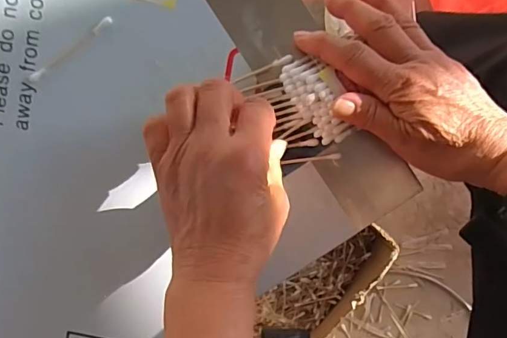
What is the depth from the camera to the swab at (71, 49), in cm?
32.5
